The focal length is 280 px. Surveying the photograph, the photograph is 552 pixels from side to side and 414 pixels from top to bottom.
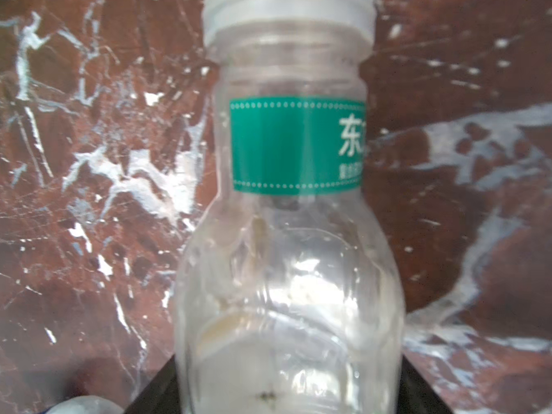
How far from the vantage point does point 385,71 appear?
0.292ft

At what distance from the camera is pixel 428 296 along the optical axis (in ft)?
0.339

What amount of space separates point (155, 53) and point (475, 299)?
0.153 m

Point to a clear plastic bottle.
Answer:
(291, 273)

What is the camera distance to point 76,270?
169 millimetres

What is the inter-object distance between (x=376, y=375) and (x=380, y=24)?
0.094m

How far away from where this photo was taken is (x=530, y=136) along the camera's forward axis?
0.265 feet

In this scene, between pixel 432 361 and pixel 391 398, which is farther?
pixel 432 361

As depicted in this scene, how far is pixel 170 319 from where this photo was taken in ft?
0.501

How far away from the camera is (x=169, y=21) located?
0.360ft

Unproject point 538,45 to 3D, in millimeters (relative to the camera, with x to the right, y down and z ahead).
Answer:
(74, -43, 75)

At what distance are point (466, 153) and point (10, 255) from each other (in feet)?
0.847

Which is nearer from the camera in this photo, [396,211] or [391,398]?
[391,398]

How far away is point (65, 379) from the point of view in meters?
0.204

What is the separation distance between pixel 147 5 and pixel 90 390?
0.224 m

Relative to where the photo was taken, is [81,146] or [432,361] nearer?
[432,361]

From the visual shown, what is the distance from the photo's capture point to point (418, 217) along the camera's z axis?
0.319 feet

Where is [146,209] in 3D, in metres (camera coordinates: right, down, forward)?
(-0.063, 0.001, 0.139)
